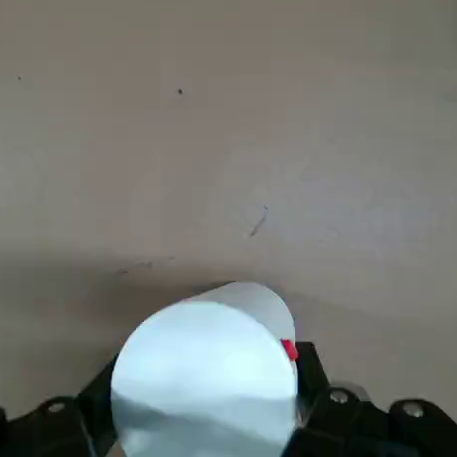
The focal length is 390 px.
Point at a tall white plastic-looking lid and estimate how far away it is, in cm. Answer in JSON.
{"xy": [205, 381], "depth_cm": 11.2}
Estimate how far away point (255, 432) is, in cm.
11.0
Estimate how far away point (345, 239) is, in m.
0.235
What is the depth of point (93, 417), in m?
0.108
